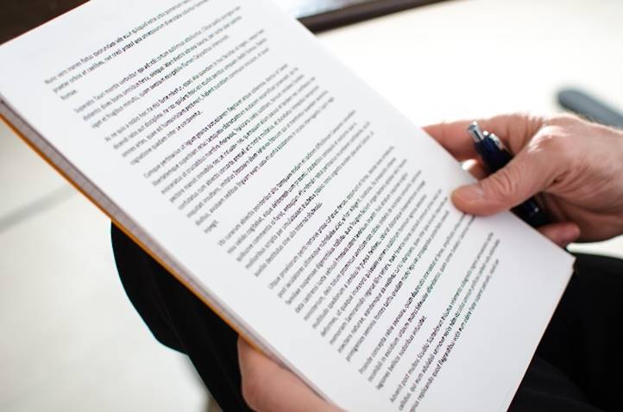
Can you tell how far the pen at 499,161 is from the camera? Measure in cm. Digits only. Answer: 40.4
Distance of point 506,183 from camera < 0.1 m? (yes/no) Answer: no
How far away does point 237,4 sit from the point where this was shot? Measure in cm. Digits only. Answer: 34.1
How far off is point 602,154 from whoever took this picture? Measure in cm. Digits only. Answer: 38.8
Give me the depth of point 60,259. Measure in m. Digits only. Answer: 0.517
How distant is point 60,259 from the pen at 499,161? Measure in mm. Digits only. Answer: 377
